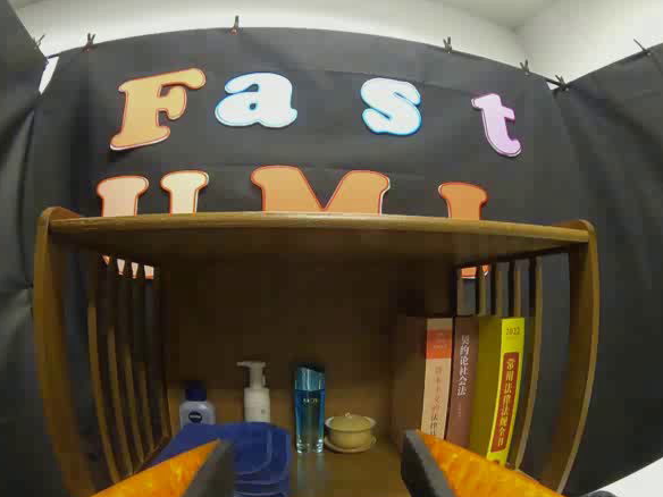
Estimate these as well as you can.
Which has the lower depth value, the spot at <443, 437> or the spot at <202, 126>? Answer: Closer: the spot at <443, 437>
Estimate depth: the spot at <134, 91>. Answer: Somewhere near 97.1 cm.
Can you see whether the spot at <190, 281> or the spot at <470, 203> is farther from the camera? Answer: The spot at <470, 203> is more distant.
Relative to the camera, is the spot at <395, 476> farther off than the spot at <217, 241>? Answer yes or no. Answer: yes
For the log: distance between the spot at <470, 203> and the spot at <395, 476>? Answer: 87.7 cm or so.
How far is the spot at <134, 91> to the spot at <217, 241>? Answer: The distance is about 95.9 cm.
